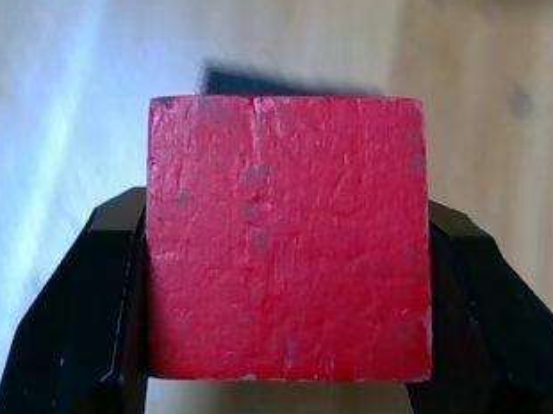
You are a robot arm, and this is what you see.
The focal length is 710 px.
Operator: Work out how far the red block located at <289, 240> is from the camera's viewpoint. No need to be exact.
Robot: 4 in
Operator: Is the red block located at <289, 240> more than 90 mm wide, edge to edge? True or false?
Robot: false
